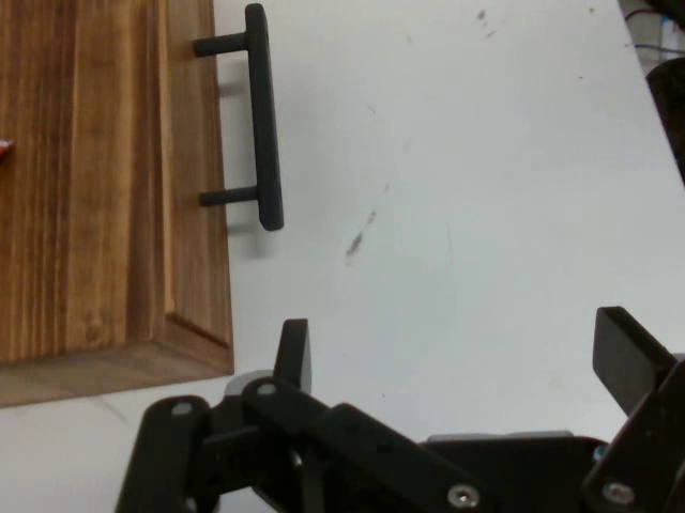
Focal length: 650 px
Could you check which is nearer to the camera, point column 612, row 488 or point column 359, row 67? Answer: Between point column 612, row 488 and point column 359, row 67, the one more in the foreground is point column 612, row 488.
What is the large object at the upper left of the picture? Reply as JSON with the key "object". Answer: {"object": "wooden box or drawer"}
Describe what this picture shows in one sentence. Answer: A black robotic gripper is held above a scuffed white surface, with a brown wooden box or drawer fitted with a black bar handle at the upper left.
is point column 307, row 133 more distant from the lens than point column 596, row 418 Answer: Yes.
what depth is the wooden drawer box @ column 97, row 192 at Answer: Seen from the camera, the wooden drawer box @ column 97, row 192 lies at a depth of 14.7 in.
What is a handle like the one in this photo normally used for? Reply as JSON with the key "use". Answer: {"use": "gripping to pull something open or push it closed"}
